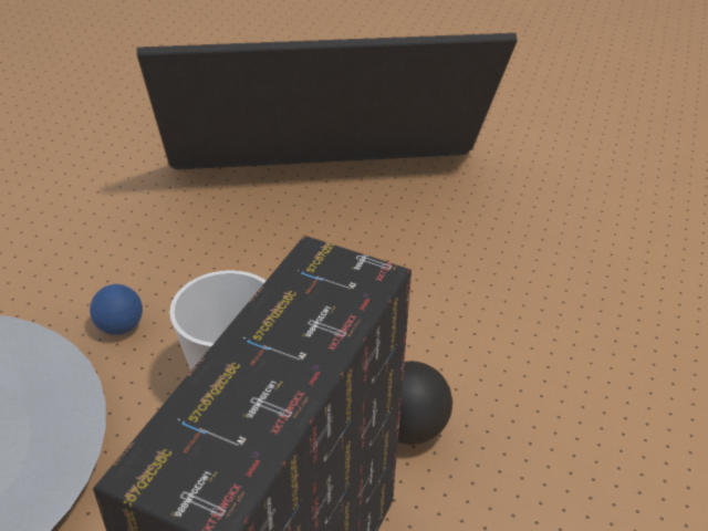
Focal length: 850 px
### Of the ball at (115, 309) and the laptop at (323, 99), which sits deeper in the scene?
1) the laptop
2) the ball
1)

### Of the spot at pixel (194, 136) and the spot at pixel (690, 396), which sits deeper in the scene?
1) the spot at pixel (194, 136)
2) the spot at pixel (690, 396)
1)

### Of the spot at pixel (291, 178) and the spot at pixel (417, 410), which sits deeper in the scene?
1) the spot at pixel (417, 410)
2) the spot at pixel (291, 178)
2)

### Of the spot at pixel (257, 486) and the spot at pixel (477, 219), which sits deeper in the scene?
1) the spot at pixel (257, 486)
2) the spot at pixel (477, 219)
2)

